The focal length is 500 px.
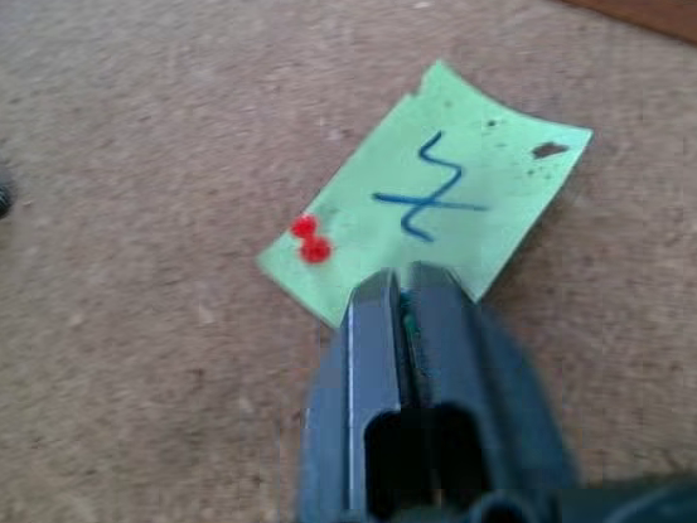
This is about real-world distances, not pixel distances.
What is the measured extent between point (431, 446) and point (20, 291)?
0.128 meters

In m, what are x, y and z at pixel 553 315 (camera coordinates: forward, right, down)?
(0.119, 0.050, 0.013)

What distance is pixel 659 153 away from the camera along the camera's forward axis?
13.6 cm

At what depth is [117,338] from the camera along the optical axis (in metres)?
0.130

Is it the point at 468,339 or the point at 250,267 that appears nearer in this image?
the point at 468,339

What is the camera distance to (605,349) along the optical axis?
0.375 feet

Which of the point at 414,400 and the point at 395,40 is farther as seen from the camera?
the point at 395,40

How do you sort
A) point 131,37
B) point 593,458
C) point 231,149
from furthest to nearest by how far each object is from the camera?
1. point 131,37
2. point 231,149
3. point 593,458

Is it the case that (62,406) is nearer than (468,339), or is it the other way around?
(468,339)

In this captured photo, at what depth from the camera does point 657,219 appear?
12.7 cm

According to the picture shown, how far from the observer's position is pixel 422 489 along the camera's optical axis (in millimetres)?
63

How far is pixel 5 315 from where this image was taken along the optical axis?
13.7 centimetres

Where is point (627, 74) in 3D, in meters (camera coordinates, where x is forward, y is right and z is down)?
(0.148, 0.084, -0.056)

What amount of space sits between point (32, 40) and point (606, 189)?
0.208 metres

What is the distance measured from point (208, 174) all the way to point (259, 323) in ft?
0.168

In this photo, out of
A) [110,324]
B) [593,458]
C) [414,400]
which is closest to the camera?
[414,400]

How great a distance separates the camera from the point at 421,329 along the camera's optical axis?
0.075 meters

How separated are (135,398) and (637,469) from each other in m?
0.115

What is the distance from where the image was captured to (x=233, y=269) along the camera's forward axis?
134 mm

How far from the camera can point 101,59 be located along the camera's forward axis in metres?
0.178

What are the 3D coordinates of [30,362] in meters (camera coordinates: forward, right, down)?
(0.130, -0.083, 0.027)

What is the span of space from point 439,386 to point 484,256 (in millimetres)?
60

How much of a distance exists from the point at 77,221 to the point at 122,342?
4.4cm
